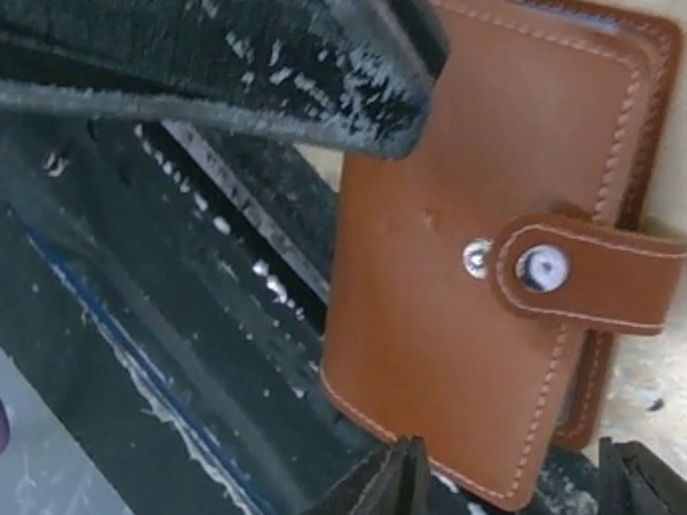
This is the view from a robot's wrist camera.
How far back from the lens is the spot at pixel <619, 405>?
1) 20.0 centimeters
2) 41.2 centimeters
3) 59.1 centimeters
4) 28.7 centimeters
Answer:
1
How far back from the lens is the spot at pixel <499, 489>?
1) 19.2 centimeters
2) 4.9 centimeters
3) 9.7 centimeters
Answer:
1
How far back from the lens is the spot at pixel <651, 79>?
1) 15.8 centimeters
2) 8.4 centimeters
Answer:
1
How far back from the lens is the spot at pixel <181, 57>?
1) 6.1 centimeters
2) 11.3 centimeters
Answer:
2
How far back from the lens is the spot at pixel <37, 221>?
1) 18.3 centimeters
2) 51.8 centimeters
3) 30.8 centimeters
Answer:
3
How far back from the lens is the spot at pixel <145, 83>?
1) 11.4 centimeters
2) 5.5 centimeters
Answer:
1
